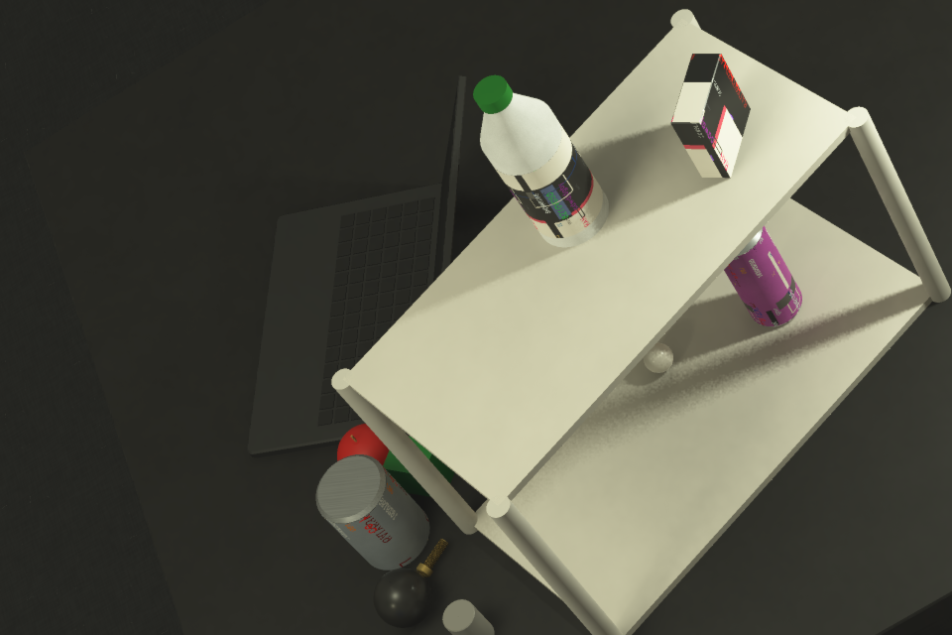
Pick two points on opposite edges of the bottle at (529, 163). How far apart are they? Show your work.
True size ~ 6.5 cm
Opposite edges: (504, 180), (568, 137)
Size in the image = sqrt((568 - 504)**2 + (180 - 137)**2) = 77 px
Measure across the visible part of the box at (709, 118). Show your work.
True size ~ 9.0 cm
Opposite edges: (696, 165), (725, 64)
Size in the image = sqrt((725 - 696)**2 + (165 - 64)**2) = 105 px
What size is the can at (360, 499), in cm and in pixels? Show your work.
True size ~ 12.6 cm
Opposite edges: (330, 467), (416, 557)
Size in the image = sqrt((416 - 330)**2 + (557 - 467)**2) = 124 px
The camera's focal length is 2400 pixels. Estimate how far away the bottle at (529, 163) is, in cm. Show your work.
Depth = focal length * true size / size in the image = 2400 * 6.5 / 77 = 202.6 cm
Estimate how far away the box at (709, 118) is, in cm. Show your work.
Depth = focal length * true size / size in the image = 2400 * 9.0 / 105 = 205.7 cm
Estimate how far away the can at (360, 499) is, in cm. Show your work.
Depth = focal length * true size / size in the image = 2400 * 12.6 / 124 = 243.9 cm
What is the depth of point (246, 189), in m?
2.701
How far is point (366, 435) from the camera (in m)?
2.371
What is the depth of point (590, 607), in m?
2.114
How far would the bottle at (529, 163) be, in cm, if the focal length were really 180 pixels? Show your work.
Depth = focal length * true size / size in the image = 180 * 6.5 / 77 = 15.2 cm
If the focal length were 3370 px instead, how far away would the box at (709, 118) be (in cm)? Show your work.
Depth = focal length * true size / size in the image = 3370 * 9.0 / 105 = 288.9 cm
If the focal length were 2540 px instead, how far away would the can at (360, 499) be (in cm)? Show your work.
Depth = focal length * true size / size in the image = 2540 * 12.6 / 124 = 258.1 cm
